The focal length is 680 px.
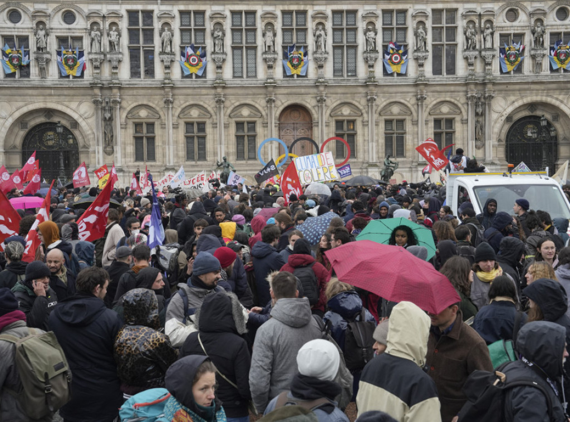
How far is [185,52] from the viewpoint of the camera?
32312 mm

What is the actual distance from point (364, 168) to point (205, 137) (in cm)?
779

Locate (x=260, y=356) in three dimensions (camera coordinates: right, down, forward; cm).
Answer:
(-19, 111, 521)

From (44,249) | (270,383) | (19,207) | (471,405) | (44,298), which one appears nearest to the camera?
(471,405)

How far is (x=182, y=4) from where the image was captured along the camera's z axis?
3225 centimetres

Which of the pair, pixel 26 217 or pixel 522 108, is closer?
pixel 26 217

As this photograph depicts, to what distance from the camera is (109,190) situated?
10.6m

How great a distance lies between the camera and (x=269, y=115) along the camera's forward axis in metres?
32.8

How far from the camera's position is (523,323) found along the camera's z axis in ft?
17.0

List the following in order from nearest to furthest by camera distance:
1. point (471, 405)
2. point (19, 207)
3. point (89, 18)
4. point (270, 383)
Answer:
point (471, 405), point (270, 383), point (19, 207), point (89, 18)

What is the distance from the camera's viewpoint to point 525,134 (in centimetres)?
3391

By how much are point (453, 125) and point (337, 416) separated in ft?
101

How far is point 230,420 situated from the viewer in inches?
214

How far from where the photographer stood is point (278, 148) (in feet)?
109

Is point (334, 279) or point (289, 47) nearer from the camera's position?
point (334, 279)

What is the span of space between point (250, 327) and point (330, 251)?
1.04 meters

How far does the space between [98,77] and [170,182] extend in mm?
11586

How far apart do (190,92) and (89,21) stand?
18.5ft

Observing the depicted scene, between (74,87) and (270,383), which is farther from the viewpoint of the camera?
(74,87)

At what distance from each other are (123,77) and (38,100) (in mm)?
4088

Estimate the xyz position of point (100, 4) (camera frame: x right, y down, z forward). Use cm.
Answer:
(-862, -966, 3197)

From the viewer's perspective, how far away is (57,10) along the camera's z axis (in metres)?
31.8

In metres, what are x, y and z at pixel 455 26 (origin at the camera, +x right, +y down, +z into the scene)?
(8.24, -8.91, 33.03)
